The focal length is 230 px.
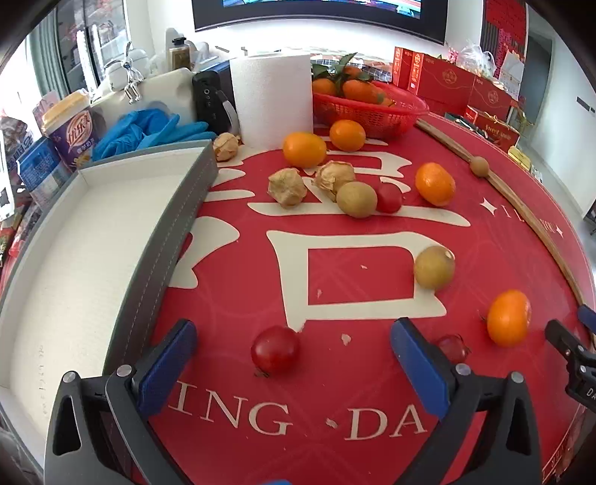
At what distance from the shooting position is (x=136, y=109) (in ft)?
0.641

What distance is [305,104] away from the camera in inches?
7.78

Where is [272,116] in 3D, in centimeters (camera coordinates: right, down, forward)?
(-2.3, -11.9, 19.3)

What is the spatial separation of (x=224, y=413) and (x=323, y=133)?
0.885 feet

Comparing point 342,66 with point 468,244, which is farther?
point 342,66

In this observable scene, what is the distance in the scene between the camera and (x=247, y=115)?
197 mm

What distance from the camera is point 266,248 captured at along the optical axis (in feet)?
0.470

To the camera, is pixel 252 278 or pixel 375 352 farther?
pixel 252 278

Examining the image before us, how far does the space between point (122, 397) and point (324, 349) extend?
0.300 ft

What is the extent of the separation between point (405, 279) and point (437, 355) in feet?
0.206

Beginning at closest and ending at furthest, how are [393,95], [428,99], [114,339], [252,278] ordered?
[114,339] → [252,278] → [393,95] → [428,99]

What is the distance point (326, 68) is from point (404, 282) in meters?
0.247

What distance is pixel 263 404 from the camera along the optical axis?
0.086 meters

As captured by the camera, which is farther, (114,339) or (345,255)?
(345,255)

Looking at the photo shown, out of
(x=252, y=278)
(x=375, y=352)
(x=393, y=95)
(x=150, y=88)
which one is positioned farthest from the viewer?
(x=393, y=95)

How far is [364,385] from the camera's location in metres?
0.092

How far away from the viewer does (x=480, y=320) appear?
4.23 inches

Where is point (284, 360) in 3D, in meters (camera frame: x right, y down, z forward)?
(-0.005, 0.049, 0.088)

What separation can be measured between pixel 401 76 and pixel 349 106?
1.378 m

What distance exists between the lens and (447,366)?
6.2 centimetres

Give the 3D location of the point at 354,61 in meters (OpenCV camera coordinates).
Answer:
(0.360, -1.144, 1.088)

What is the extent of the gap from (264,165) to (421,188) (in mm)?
138

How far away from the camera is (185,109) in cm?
21.1
